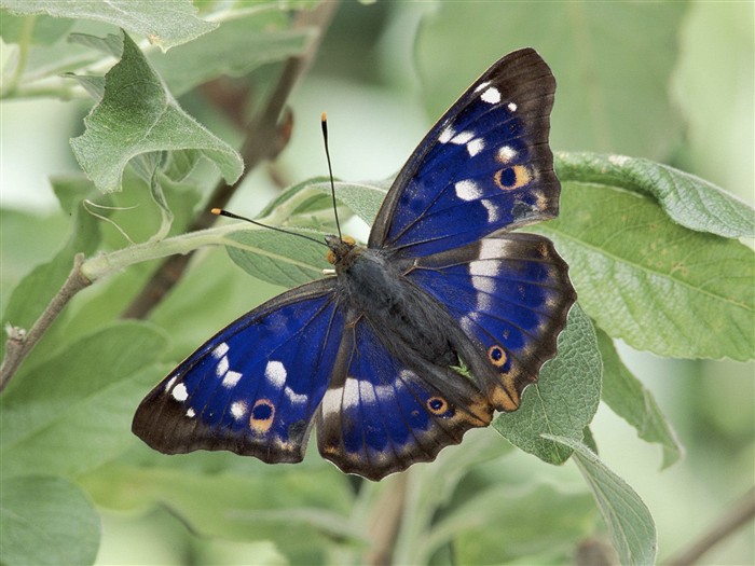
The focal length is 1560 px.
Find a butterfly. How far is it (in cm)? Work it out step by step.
Pixel: (400, 307)
Endpoints: (167, 453), (552, 162)
Size in pixels = √((552 - 167)² + (453 - 162)²) = 483 px
Actual size ≈ 5.9 cm
Distance from the camera = focal length × actual size / size in pixels = 1560 × 5.9 / 483 = 19.1 cm
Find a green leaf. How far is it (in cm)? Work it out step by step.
Pixel: (142, 124)
Endpoints: (91, 111), (239, 156)
Size in pixels = √((239 - 91)² + (156 - 111)²) = 155 px
Actual size ≈ 1.6 cm
Distance from the camera = focal length × actual size / size in pixels = 1560 × 1.6 / 155 = 16.1 cm
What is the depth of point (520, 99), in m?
0.18
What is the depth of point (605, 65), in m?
0.25
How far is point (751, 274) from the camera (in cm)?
17.9
